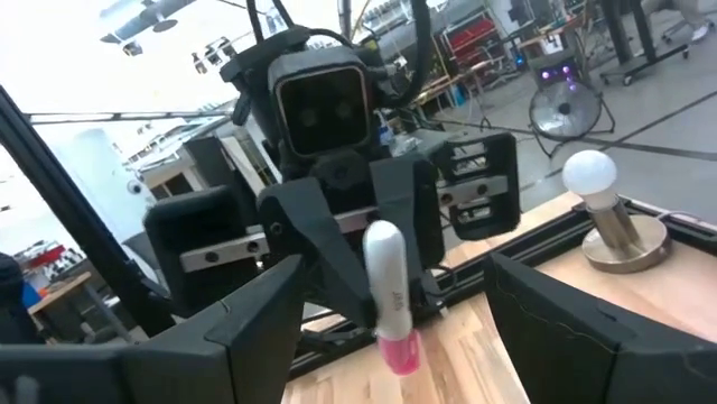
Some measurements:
| TCP move to the marker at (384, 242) (L/R, U/D, F/B) | Left: 0.4 centimetres, up: 1.3 centimetres and back: 1.1 centimetres. |
